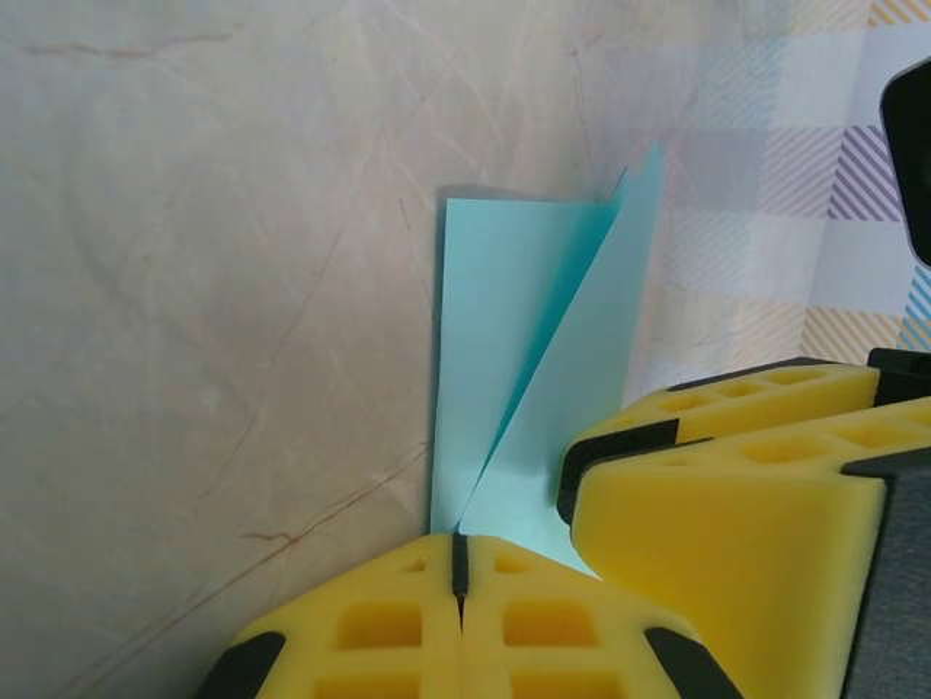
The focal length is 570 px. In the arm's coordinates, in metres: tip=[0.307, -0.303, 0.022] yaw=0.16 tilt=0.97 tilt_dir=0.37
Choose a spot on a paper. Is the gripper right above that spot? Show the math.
Paper: at (560, 386)
Where the gripper would land: (462, 567)
Offset right in the image ≈ 0.032 m
Offset up in the image ≈ 0.022 m
Image right, in the arm's axes = (cos(yaw), sin(yaw)) = (cos(0.16), sin(0.16)) = (0.987, 0.159)
Image up, in the arm's axes = (-sin(yaw), cos(yaw)) = (-0.159, 0.987)
Move = offset right · image right + offset up · image up = 0.032 · (0.987, 0.159) + 0.022 · (-0.159, 0.987) = (0.028, 0.027) m
Goal = tip + move = (0.307, -0.303) + (0.028, 0.027) = (0.335, -0.276) m
Length of the move = √(0.028² + 0.027²) = 0.039 m
Lined up (within 0.02 m)? 0.039 ≥ 0.02, so no
